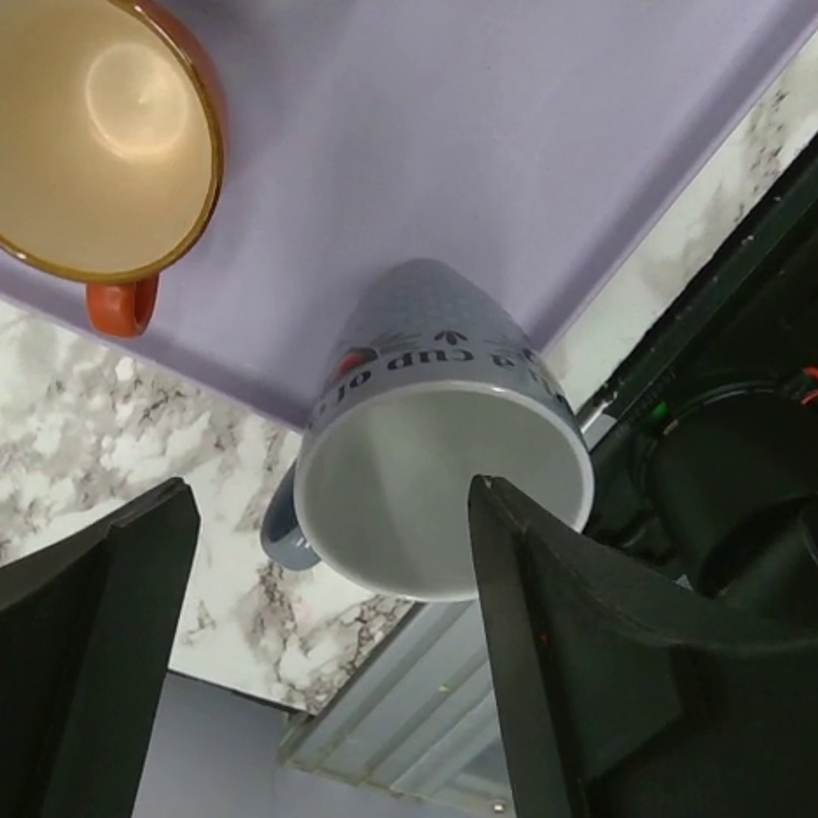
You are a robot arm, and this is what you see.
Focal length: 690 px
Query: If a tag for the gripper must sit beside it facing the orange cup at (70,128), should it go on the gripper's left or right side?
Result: left
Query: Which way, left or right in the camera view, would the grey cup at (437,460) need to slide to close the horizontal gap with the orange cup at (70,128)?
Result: left
